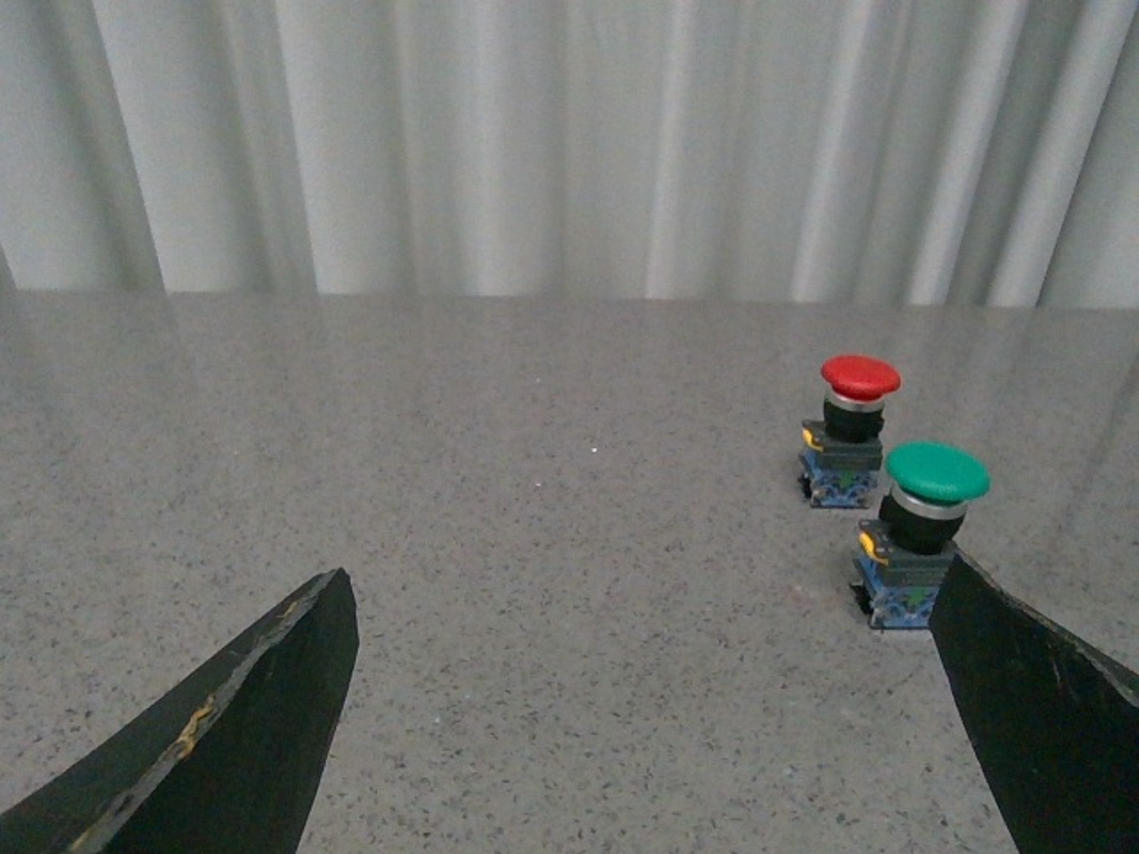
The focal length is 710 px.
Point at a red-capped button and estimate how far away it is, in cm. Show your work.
Position in the image: (860, 378)
Opposite edges: (824, 377), (899, 377)
Span in pixels = 899 - 824 = 75 px
Actual span: about 3.6 cm
Distance from the camera = focal length * actual span / span in pixels = 710 * 3.6 / 75 = 34.1 cm
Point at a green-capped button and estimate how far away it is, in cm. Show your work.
Position in the image: (935, 472)
Opposite edges: (888, 472), (986, 472)
Span in pixels = 986 - 888 = 98 px
Actual span: about 3.6 cm
Distance from the camera = focal length * actual span / span in pixels = 710 * 3.6 / 98 = 26.1 cm
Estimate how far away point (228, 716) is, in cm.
6.9
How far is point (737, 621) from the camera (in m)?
0.305
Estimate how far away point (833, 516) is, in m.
0.373
